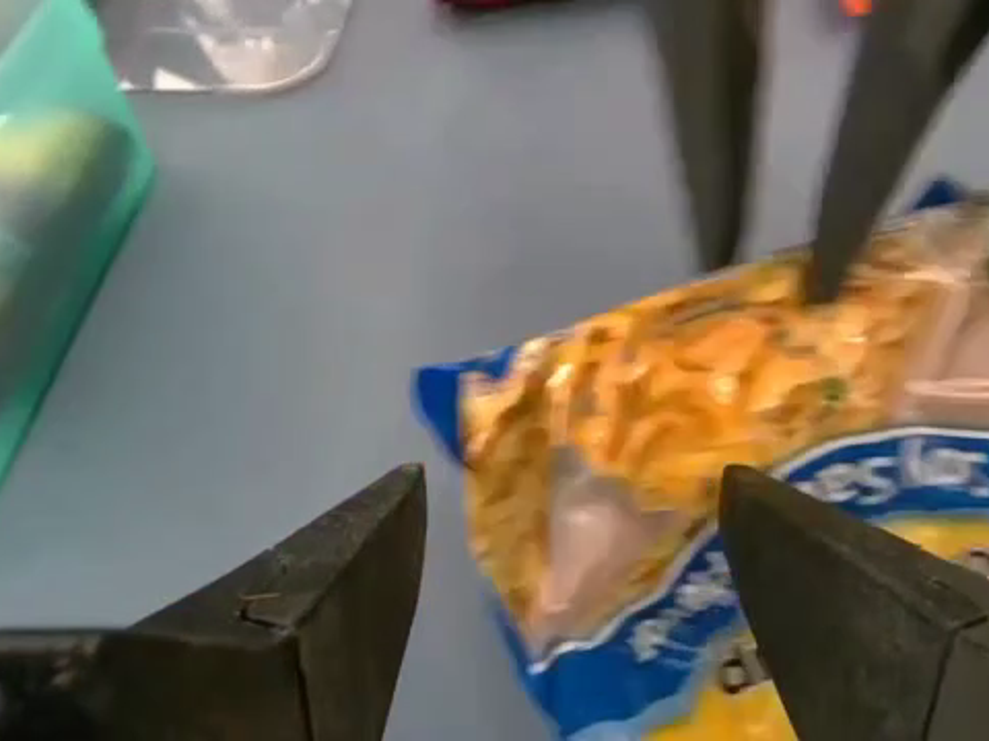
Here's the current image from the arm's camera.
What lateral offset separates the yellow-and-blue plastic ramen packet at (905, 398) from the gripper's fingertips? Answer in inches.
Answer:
Approximately 2.3 inches to the right.
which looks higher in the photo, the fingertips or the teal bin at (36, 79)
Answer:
In the photo, the teal bin at (36, 79) appears higher than the fingertips.
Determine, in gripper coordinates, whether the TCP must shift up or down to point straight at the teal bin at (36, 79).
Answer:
Move the gripper up.
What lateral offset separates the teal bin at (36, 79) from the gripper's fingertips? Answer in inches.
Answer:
Approximately 5.7 inches to the left.
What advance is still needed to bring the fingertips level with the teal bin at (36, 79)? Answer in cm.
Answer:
The teal bin at (36, 79) is 10.5 centimeters ahead.
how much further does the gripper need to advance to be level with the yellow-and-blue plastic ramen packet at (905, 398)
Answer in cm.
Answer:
1.3 centimeters along the approach axis.
